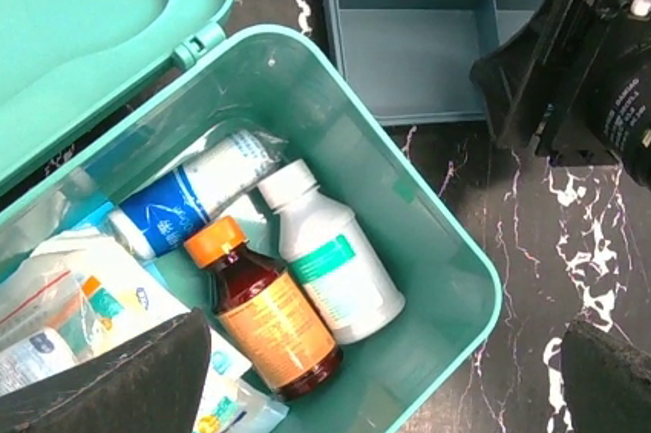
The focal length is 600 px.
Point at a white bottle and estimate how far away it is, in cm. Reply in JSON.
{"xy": [330, 254], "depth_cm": 31.2}
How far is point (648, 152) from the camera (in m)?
0.258
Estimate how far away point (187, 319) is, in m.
0.138
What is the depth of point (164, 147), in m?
0.284
